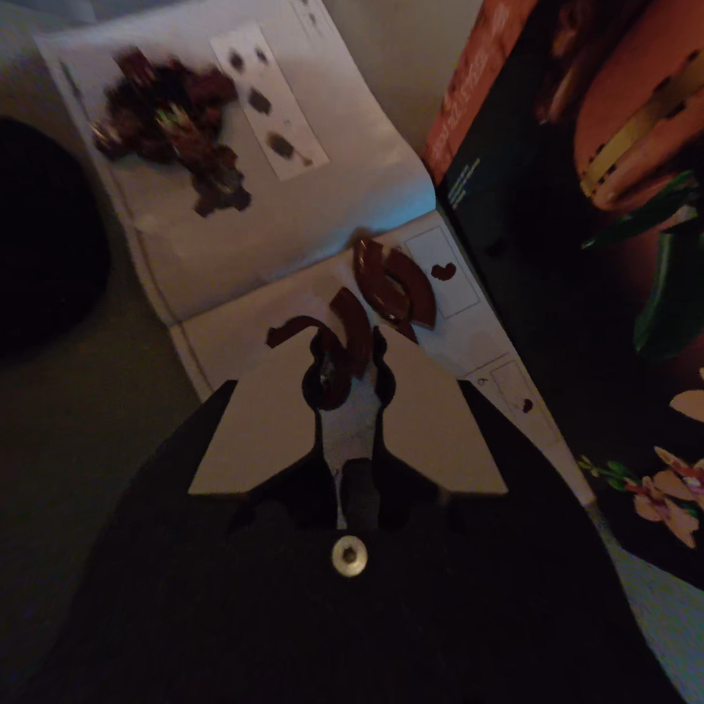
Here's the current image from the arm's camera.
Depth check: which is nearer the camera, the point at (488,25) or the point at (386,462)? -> point at (386,462)
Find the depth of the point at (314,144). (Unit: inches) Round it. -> 7
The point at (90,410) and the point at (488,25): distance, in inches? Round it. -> 10
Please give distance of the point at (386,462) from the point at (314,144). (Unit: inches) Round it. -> 8
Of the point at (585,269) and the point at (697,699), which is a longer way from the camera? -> point at (697,699)
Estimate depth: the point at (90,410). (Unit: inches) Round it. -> 6
